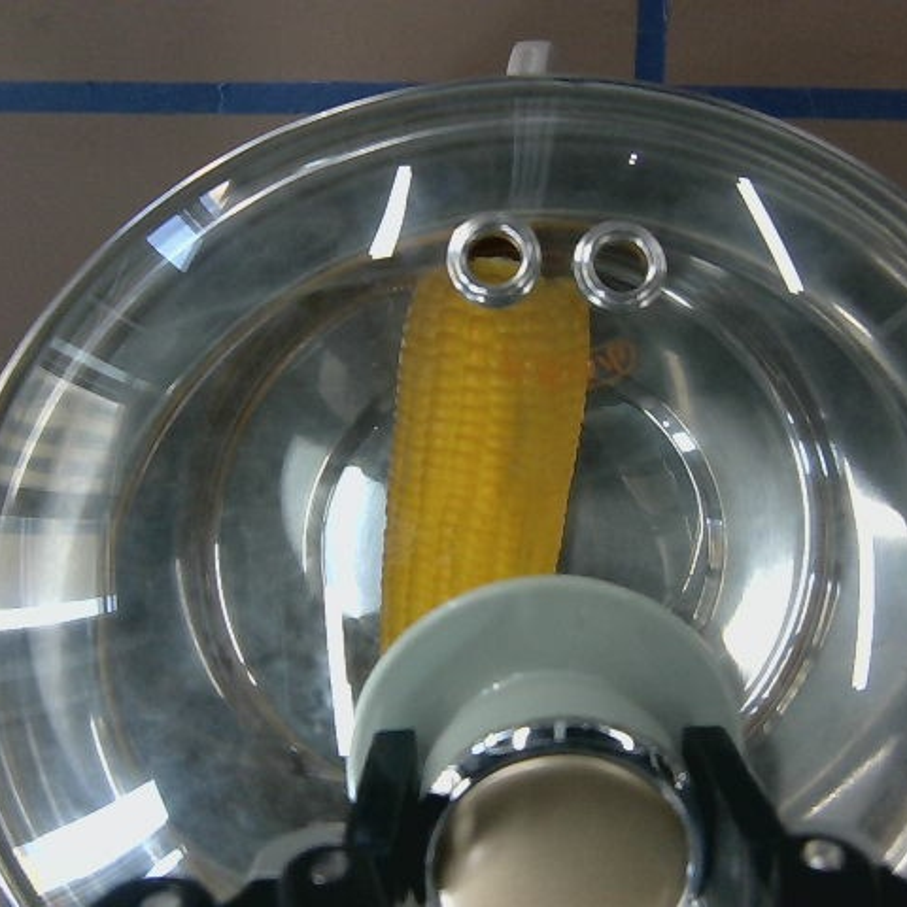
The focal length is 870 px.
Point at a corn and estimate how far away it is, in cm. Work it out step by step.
Location: (490, 471)
Edges: (392, 457), (574, 473)
Size in the image = sqrt((574 - 392)**2 + (473 - 457)**2) = 183 px
True size ~ 4.9 cm
Depth = focal length * true size / size in the image = 870 * 4.9 / 183 = 23.3 cm
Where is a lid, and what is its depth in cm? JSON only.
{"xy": [858, 471], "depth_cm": 23.8}
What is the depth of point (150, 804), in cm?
21.0
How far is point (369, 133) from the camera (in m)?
0.163
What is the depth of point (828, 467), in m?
0.252
